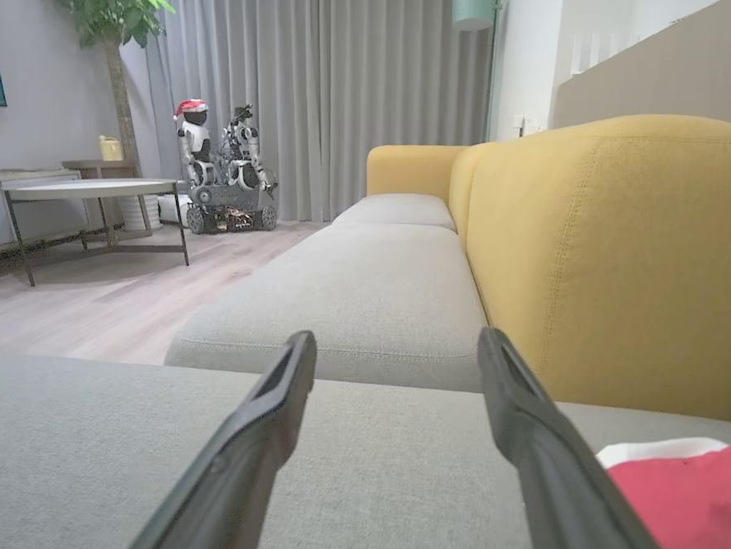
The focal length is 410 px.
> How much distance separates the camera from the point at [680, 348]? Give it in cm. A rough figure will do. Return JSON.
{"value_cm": 48}
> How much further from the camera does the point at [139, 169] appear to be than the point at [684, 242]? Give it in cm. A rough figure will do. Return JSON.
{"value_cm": 285}
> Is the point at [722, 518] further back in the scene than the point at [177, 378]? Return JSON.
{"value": false}
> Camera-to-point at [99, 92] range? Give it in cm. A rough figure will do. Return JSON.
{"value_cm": 318}
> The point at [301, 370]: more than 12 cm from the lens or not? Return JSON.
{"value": false}
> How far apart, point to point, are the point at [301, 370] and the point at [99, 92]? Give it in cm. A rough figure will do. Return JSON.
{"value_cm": 389}
